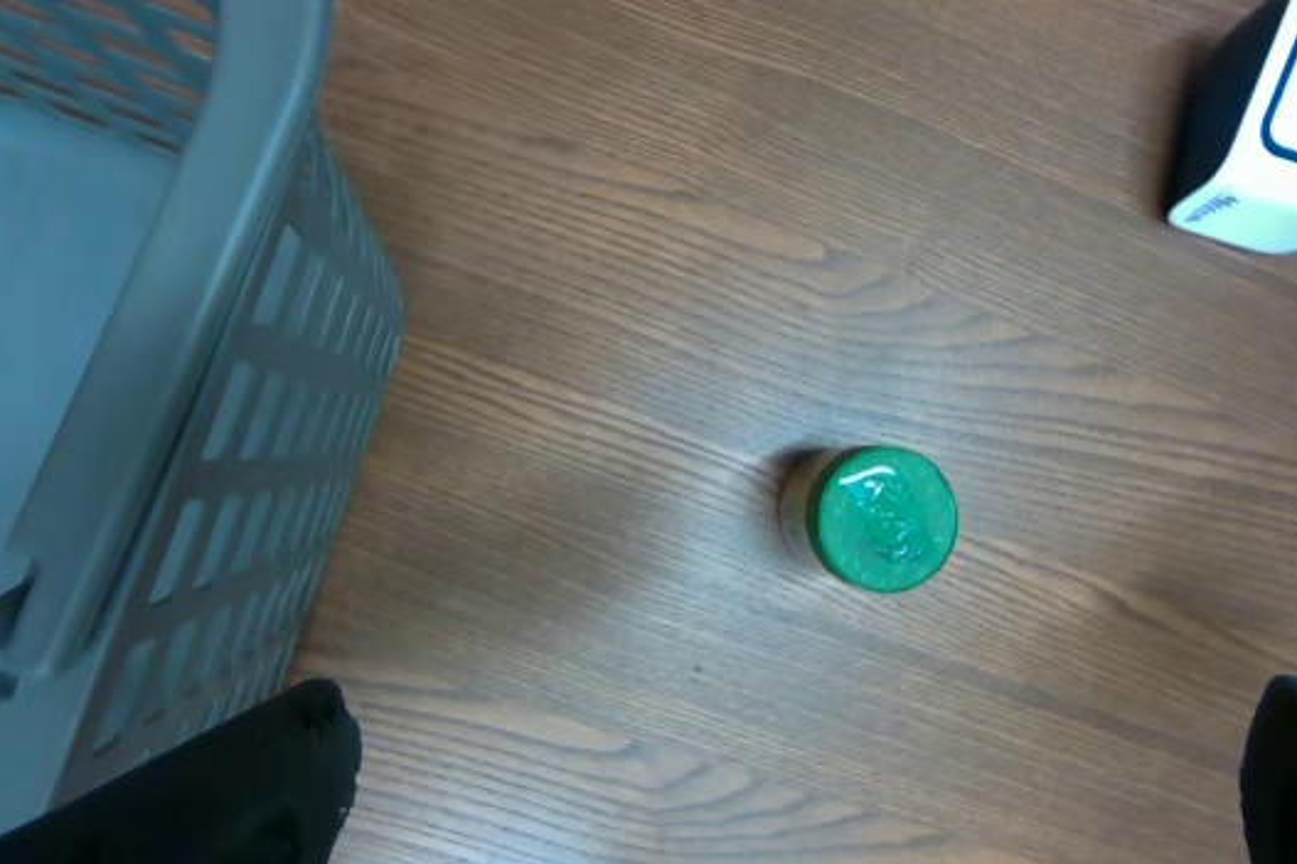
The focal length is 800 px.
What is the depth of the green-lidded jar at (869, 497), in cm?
35.2
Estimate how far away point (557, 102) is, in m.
0.422
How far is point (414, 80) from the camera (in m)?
0.411
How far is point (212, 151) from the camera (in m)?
0.151
